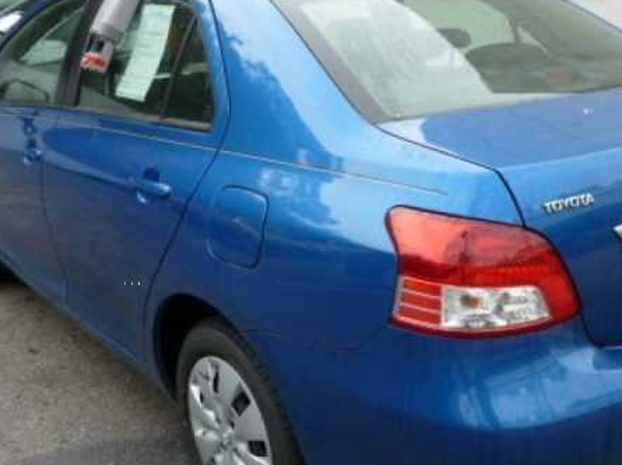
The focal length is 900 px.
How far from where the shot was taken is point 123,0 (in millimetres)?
3112

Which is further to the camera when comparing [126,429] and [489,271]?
[126,429]

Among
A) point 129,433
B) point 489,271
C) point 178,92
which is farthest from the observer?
point 129,433

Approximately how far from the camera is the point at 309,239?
209 cm

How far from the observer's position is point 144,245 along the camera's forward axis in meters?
2.73

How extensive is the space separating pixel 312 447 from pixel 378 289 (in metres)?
0.50

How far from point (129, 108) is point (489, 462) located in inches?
67.9

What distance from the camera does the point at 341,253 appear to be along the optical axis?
201cm

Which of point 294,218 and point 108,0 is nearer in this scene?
point 294,218

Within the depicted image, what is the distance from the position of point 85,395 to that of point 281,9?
181 cm

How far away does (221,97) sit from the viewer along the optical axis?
251 centimetres

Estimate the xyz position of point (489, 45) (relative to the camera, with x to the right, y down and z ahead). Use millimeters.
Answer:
(550, -577, 2721)

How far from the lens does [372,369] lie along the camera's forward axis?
1.99m

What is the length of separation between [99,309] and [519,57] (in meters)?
1.65

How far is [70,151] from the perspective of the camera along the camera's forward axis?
3216 mm

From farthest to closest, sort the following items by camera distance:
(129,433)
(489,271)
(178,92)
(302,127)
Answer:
(129,433), (178,92), (302,127), (489,271)

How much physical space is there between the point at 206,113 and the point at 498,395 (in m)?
1.20

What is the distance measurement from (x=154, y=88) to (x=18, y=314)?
6.68ft

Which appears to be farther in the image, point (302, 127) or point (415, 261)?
point (302, 127)

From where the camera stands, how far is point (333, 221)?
205 cm

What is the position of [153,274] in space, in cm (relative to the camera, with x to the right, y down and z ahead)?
(-46, 12, 271)

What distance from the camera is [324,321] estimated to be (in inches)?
81.5

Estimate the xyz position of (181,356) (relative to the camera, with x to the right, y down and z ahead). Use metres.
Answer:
(-0.38, 0.37, 2.72)
